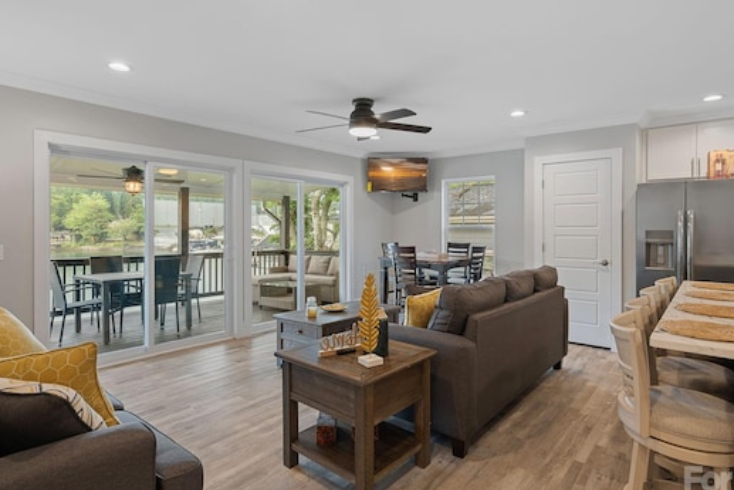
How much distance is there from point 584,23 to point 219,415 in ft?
11.7

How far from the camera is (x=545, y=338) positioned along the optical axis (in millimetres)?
3502

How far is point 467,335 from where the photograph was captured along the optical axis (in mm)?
2543

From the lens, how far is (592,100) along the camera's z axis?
4041mm

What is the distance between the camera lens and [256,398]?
335 cm

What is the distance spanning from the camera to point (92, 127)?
13.1 ft

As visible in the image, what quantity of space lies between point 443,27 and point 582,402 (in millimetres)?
2905

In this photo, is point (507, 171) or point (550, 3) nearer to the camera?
point (550, 3)

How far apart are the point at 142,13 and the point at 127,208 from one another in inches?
97.9

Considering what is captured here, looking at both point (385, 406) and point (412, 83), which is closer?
point (385, 406)

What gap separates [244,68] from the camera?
11.0 feet

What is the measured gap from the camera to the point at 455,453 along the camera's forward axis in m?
2.49

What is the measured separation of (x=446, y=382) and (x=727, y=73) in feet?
11.1

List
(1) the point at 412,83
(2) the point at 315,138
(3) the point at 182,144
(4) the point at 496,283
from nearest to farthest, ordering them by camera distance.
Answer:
(4) the point at 496,283 → (1) the point at 412,83 → (3) the point at 182,144 → (2) the point at 315,138

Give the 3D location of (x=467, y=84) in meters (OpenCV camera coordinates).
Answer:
(0.89, -1.40, 3.67)

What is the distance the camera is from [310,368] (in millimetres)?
2188

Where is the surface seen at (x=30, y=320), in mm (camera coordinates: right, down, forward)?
(-2868, 645, 3663)

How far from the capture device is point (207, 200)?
198 inches

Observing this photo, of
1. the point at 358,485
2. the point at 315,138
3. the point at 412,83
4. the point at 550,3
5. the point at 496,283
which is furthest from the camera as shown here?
the point at 315,138

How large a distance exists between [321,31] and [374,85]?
41.0 inches

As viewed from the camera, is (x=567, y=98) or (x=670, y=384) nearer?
(x=670, y=384)

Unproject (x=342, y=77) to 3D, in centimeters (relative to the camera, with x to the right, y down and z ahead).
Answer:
(-20, -139, 352)

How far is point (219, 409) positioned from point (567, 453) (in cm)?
239
